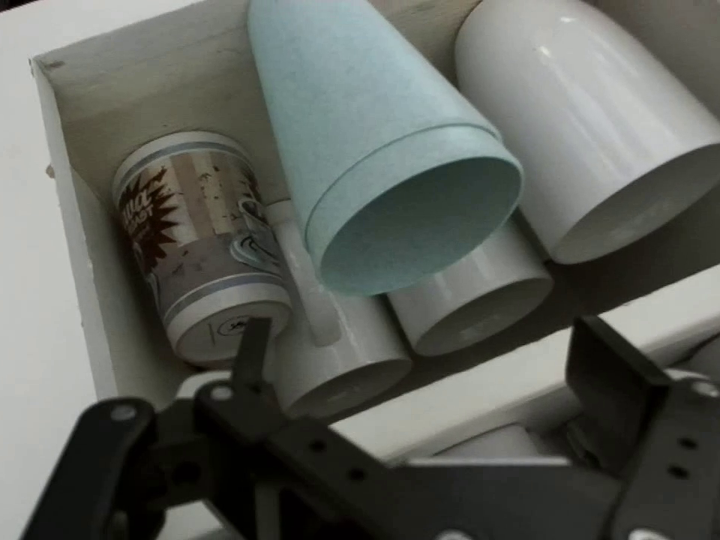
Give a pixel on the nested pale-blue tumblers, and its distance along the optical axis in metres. column 371, row 151, 0.191 meters
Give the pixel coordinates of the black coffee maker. I can't answer that: there isn't a black coffee maker in the photo.
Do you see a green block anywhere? Nope
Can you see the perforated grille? Nope
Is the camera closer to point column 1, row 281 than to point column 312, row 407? Yep
